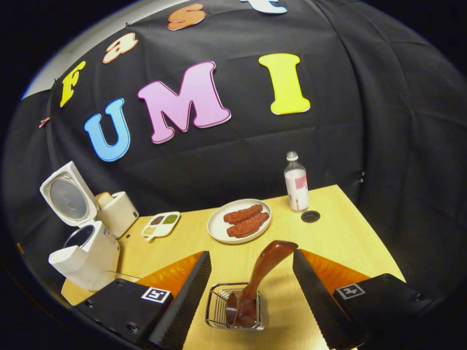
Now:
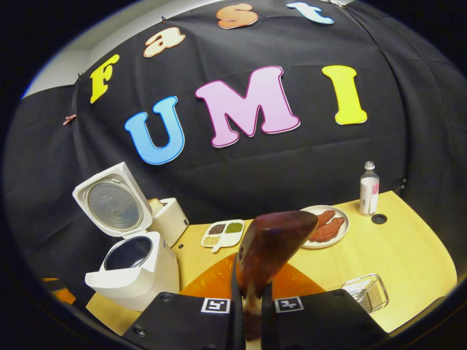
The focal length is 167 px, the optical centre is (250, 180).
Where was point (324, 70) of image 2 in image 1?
[261, 59]
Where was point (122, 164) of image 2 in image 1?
[70, 162]
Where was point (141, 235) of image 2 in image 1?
[90, 224]
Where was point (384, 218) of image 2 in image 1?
[317, 215]
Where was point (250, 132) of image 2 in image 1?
[183, 128]
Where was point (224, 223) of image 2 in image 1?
[164, 215]
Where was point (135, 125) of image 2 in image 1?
[92, 126]
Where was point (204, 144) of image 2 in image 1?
[147, 141]
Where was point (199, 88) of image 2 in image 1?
[141, 89]
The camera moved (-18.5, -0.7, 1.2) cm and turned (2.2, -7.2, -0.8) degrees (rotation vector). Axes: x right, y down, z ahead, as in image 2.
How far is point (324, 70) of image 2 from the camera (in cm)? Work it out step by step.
In image 1: (261, 59)
Lens distortion: too large to triangulate
Depth ≈ 48.9 cm
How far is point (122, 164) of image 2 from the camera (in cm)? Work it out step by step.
In image 1: (70, 162)
Lens distortion: too large to triangulate
Depth ≈ 33.6 cm
